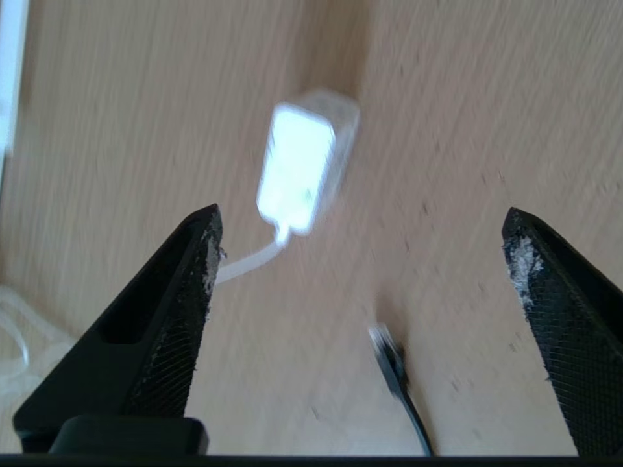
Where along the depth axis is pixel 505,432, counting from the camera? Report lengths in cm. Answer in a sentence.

Relative to the camera, pixel 505,432 sits at a depth of 25.7 cm.

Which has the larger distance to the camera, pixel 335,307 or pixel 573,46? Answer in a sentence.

When pixel 335,307 and pixel 573,46 are compared by camera distance, the farther is pixel 335,307.

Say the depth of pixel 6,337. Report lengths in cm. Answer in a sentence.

Pixel 6,337 sits 35.5 cm from the camera.

